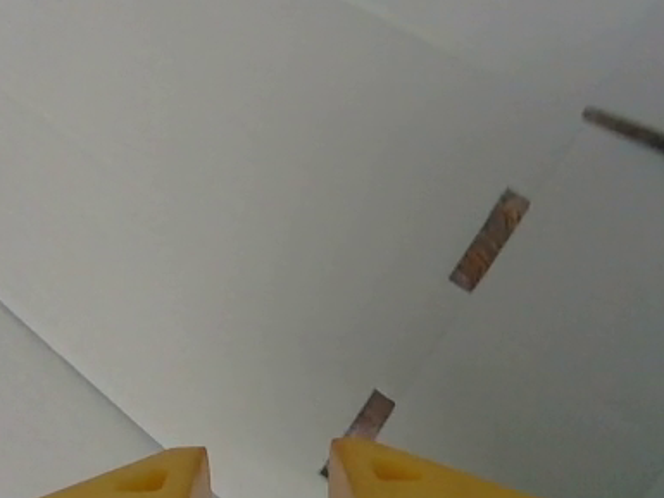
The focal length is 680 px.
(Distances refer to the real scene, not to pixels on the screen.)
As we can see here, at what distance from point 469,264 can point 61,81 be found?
10.6 centimetres

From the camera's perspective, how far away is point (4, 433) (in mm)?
155

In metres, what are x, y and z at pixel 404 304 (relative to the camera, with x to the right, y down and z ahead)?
(0.014, 0.011, 0.133)

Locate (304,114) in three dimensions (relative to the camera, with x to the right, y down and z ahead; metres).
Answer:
(-0.006, -0.028, 0.142)

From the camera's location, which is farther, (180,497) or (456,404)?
(456,404)

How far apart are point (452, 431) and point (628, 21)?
82mm

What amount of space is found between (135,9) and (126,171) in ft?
0.130

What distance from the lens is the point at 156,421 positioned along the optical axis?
145mm

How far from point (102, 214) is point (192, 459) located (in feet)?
0.276

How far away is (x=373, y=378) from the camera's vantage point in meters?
0.133

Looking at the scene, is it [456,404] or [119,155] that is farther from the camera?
[119,155]

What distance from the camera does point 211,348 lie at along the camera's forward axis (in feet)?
0.468

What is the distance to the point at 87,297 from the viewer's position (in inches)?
5.98

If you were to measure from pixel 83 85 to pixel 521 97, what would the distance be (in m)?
0.100

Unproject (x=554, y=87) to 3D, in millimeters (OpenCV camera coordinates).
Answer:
(41, -30, 129)

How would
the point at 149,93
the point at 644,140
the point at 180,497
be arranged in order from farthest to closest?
the point at 149,93 > the point at 644,140 > the point at 180,497

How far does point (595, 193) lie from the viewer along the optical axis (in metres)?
0.126

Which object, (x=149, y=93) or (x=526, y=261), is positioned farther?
(x=149, y=93)

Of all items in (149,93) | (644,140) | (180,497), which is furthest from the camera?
(149,93)

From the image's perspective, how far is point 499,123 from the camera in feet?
0.430

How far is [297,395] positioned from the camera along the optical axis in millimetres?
137

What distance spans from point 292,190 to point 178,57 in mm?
43

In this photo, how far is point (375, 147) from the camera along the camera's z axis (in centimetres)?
13.7
